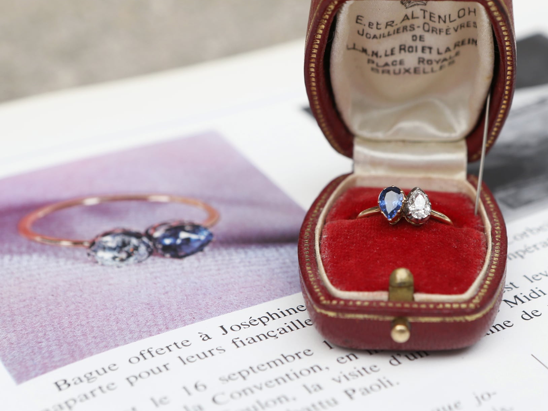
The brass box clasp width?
0.004 m
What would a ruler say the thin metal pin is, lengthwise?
0.025 m
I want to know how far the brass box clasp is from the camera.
0.208 m
